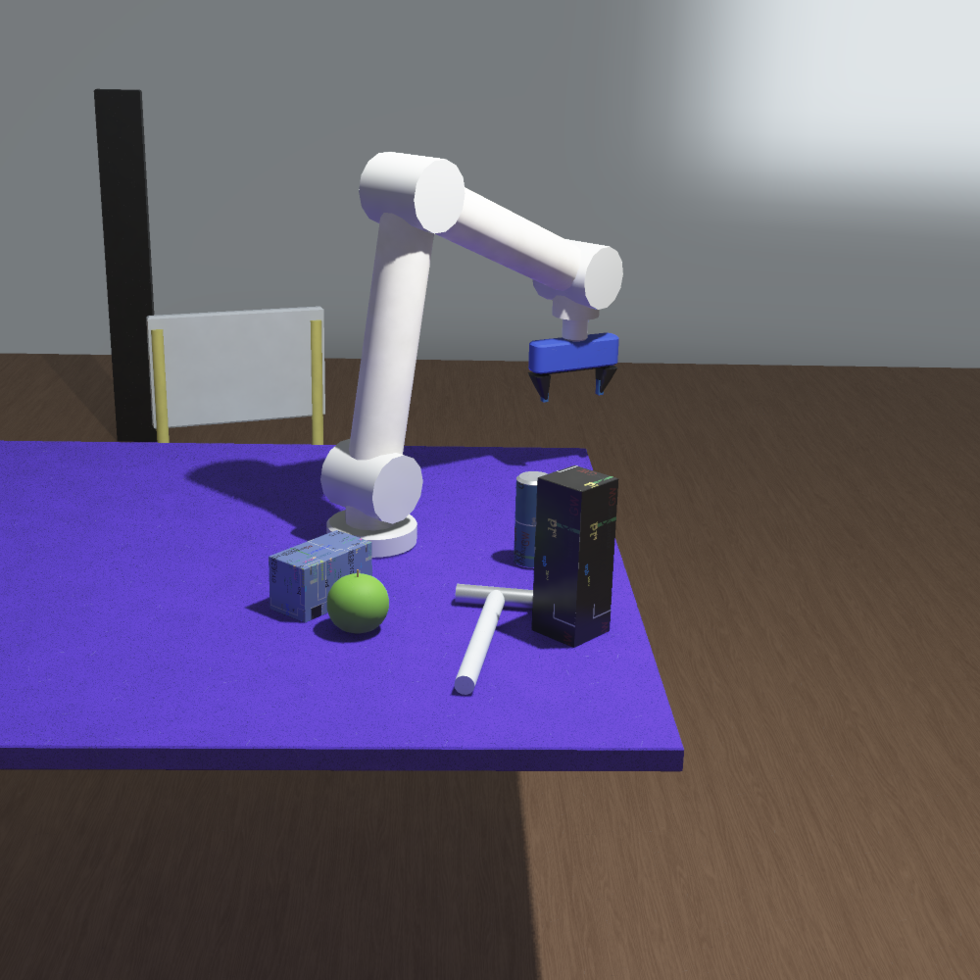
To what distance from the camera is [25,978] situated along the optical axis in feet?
7.75

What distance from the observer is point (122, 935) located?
247.6cm

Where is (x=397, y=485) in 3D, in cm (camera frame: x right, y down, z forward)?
(-13.4, -0.6, 203.1)

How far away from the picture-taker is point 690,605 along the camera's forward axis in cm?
387.7

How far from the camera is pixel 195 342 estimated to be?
331.9cm

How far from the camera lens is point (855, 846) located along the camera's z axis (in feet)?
9.16

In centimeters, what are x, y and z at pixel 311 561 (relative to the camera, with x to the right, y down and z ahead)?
(-23.3, 9.3, 183.1)

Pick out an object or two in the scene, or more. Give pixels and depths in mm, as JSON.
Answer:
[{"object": "box", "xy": [315, 572], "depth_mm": 1824}]

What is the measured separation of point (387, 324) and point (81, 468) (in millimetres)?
707

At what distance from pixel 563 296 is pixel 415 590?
61.8 centimetres

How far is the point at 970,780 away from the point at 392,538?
1647 mm

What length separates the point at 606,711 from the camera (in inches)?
64.00

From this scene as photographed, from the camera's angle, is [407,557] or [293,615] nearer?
[293,615]

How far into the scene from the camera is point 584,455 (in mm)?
2525

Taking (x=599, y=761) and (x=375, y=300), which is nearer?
(x=599, y=761)

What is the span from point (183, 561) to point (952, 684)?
2176 millimetres

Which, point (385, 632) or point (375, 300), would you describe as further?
point (375, 300)

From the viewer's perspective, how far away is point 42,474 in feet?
7.72
